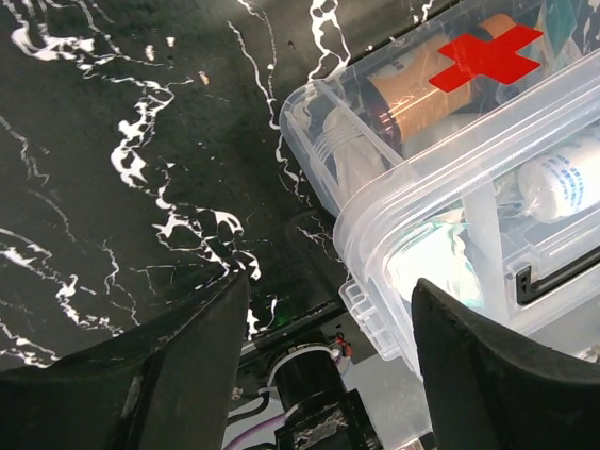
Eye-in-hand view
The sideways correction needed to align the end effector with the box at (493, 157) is 6.2 cm to the right.
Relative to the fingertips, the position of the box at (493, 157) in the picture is higher.
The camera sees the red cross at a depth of 20.2 cm.
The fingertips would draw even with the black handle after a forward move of 3.9 cm.
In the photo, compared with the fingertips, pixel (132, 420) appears lower.
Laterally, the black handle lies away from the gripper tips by 10.7 cm to the right.
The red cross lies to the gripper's right.
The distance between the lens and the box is 15.7 cm.
